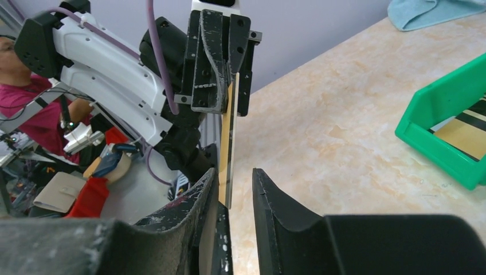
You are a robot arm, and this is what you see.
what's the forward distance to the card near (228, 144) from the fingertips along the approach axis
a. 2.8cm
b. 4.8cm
a
